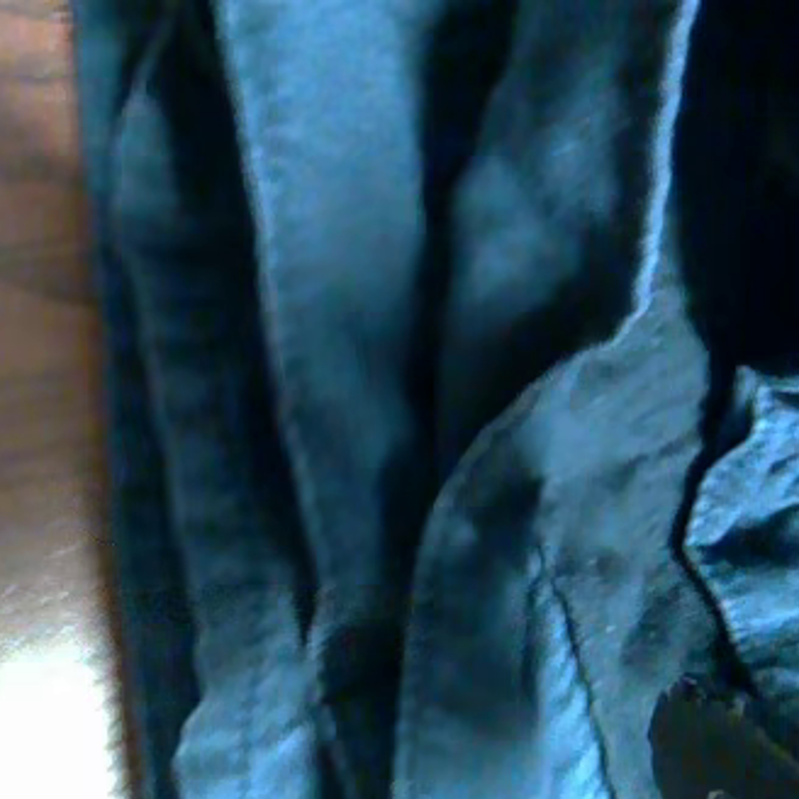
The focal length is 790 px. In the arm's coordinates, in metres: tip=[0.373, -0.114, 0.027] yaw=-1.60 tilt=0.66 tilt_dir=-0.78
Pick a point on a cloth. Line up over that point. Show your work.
Cloth: pixel (644, 498)
Spot straight below the gripper: (170, 650)
Offset right in the picture ≈ 0.093 m
Offset up in the picture ≈ 0.024 m
Picture right, in the arm's axes = (cos(yaw), sin(yaw)) = (cos(-1.60), sin(-1.60)) = (-0.029, -1.000)
Picture up, in the arm's axes = (-sin(yaw), cos(yaw)) = (1.000, -0.029)
Move = offset right × picture right + offset up × picture up = 0.093 × (-0.029, -1.000) + 0.024 × (1.000, -0.029) = (0.021, -0.094) m
Target = tip + move = (0.373, -0.114) + (0.021, -0.094) = (0.394, -0.208) m
Distance to move = √(0.021² + (-0.094)²) = 0.096 m
Already lined up (within 0.02 m)? 0.096 ≥ 0.02, so no
